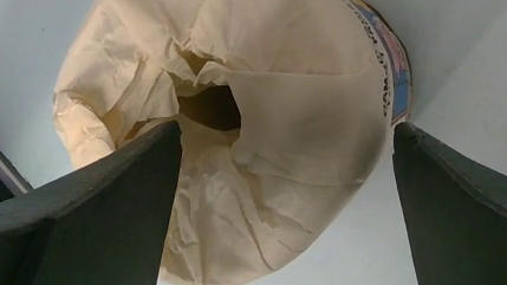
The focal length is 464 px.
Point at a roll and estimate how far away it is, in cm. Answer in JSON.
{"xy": [260, 64], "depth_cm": 13.0}
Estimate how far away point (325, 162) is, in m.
0.129
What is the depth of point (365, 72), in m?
0.131
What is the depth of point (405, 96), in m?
0.197
